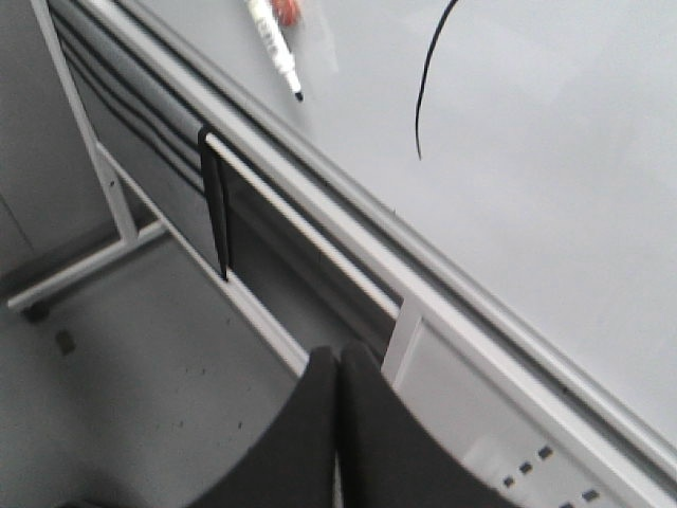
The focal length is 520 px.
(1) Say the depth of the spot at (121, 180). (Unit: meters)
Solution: 1.133 m
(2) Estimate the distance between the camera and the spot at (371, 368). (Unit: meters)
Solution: 0.099 m
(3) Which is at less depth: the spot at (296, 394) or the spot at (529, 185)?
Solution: The spot at (296, 394)
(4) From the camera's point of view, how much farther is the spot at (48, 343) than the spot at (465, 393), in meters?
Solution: 0.766 m
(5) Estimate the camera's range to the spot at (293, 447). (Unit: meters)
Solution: 0.074 m
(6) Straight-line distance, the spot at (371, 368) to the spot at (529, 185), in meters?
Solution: 0.203 m
